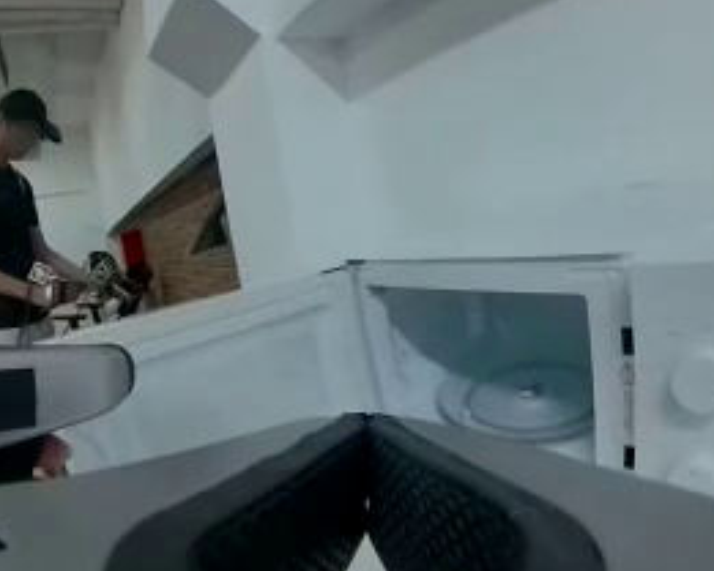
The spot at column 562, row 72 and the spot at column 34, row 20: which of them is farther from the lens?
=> The spot at column 34, row 20.
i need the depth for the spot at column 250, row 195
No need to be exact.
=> About 97 cm.
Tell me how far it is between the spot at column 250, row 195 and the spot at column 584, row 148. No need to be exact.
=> About 74 cm.
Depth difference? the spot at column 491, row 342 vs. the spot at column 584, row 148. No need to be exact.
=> About 16 cm.
